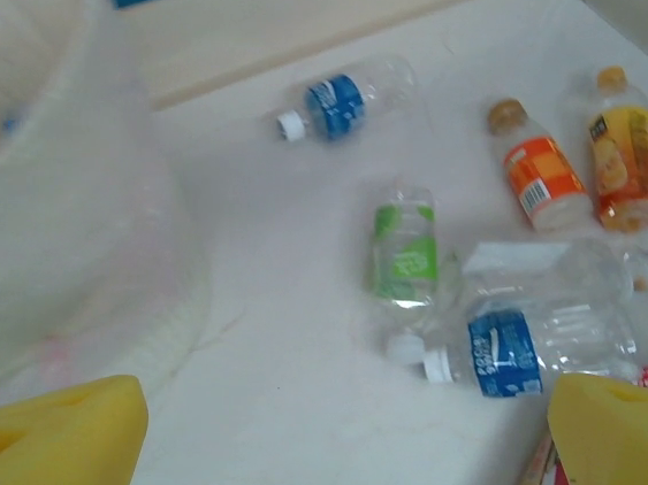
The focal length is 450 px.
Which is nearest the camera out of the point at column 142, row 144 and the point at column 336, row 410?
Answer: point at column 142, row 144
How far away does the point at column 220, row 348 sit from the point where this was shot, in centimeters? Digits only.
Answer: 41.5
Depth check: which is nearer the camera, the point at column 480, row 428 or the point at column 587, row 469?
Answer: point at column 587, row 469
Quick check: how far is the point at column 480, row 428 from the point at column 336, row 410, in centimeters? Digits only.
Answer: 12.4
Quick one: depth of the point at column 525, row 460, in centimeters? Digits only.
Answer: 37.4
